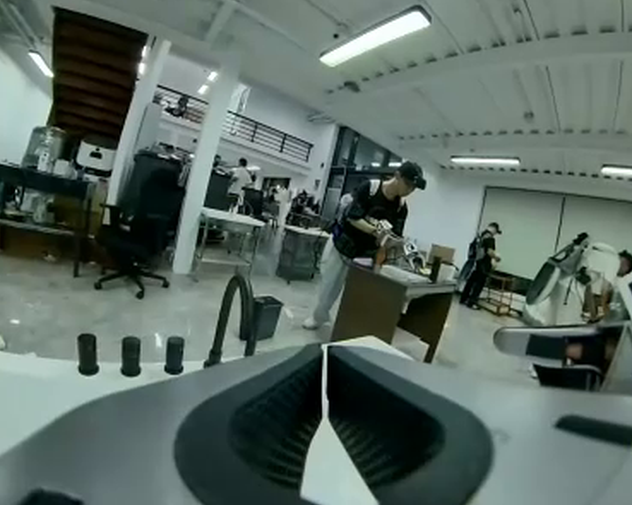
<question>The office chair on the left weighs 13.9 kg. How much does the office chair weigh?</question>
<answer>13.9 kg</answer>
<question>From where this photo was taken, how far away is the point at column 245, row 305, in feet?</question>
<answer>around 1.5 feet</answer>
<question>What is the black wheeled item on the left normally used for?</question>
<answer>Sitting on at a desk</answer>
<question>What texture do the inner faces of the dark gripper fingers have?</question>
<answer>They have rows of fine ridges.</answer>
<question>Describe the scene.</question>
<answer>This is a large, bright indoor workspace with a glossy floor, white pillars and an upper level behind a railing. A person in a cap and dark top works at a small desk, and others are busy in the background. Dark gripper fingers fill the bottom of the view, with a pale surface behind them.</answer>
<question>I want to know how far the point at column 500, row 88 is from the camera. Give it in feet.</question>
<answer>around 7.1 feet</answer>
